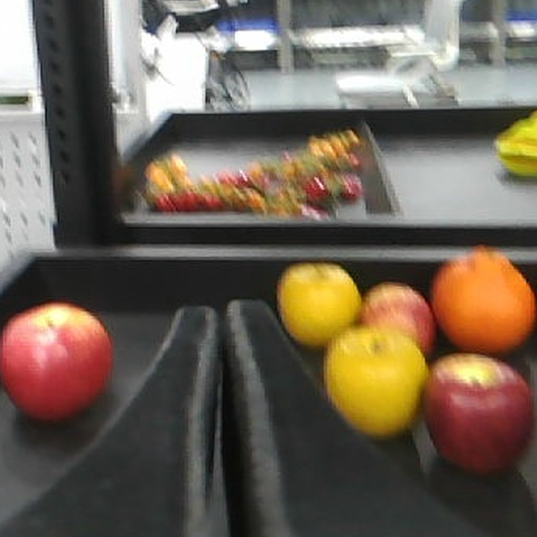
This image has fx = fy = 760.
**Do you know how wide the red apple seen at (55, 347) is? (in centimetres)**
Best guess: 9.3 centimetres.

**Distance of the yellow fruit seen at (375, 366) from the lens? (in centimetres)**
60.9 centimetres.

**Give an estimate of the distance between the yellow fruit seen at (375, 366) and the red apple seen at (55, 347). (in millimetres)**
I get 262 millimetres.

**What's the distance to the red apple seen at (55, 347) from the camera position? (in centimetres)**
63.4 centimetres or so.

